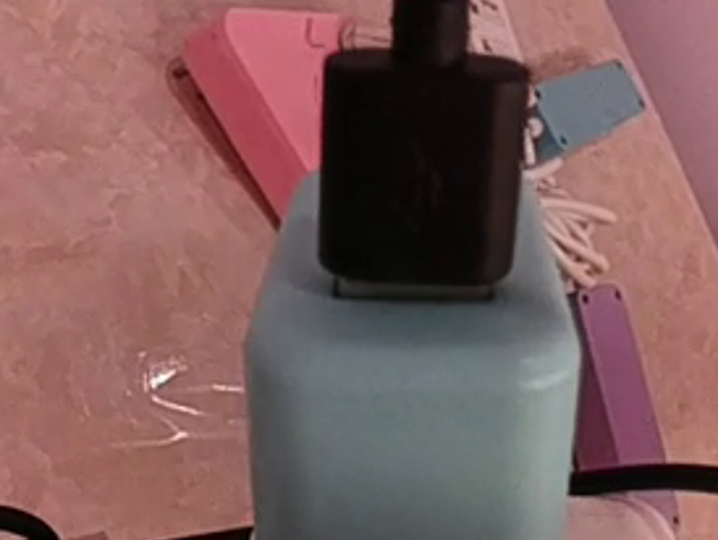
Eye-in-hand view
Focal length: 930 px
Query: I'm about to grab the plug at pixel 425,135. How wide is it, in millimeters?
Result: 14 mm
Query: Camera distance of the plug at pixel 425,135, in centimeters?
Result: 6.6 cm
